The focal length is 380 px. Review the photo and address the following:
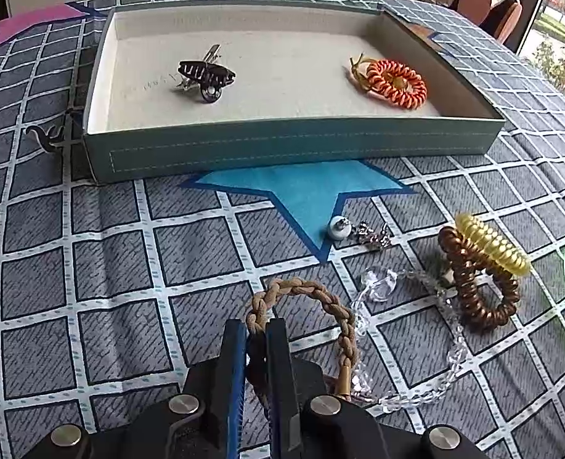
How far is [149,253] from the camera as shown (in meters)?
0.17

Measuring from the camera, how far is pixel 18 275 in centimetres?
15.6

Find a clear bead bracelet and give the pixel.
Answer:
[438,360]

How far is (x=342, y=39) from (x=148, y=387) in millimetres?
375

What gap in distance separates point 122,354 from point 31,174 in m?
0.14

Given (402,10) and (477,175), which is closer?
(477,175)

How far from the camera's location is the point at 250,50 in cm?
31.6

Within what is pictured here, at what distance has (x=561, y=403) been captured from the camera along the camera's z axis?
15.2 cm

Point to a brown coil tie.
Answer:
(478,289)

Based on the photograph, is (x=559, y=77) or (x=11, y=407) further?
(x=559, y=77)

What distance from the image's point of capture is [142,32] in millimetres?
317

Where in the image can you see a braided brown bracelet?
(308, 299)

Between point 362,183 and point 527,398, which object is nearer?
point 527,398

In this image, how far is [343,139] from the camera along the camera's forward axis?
0.736ft

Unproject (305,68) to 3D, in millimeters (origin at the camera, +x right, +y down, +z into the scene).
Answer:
(22, -139, 308)

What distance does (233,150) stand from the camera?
20.7cm

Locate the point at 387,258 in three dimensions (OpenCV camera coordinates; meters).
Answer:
(0.056, 0.015, 0.197)

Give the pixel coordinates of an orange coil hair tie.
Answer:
(397,83)

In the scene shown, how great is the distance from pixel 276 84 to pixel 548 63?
5.11 m

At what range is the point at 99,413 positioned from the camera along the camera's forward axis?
0.411 feet

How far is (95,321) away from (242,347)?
0.09 metres

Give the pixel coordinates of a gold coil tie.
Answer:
(493, 243)

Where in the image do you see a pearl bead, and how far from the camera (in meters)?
(339, 229), 0.195 meters
